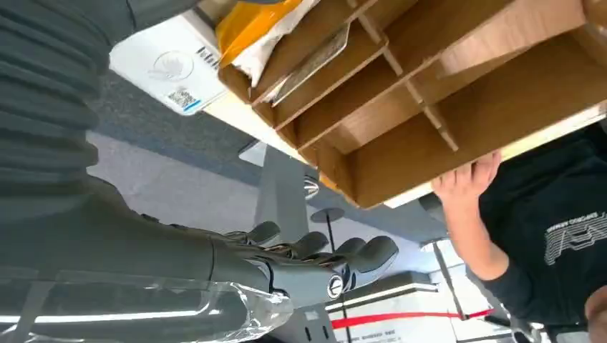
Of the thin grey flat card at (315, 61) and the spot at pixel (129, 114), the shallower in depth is the thin grey flat card at (315, 61).
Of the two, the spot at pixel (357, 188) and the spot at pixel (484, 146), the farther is the spot at pixel (357, 188).
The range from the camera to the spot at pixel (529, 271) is 714 millimetres.
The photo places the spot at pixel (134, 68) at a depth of 243 millimetres.
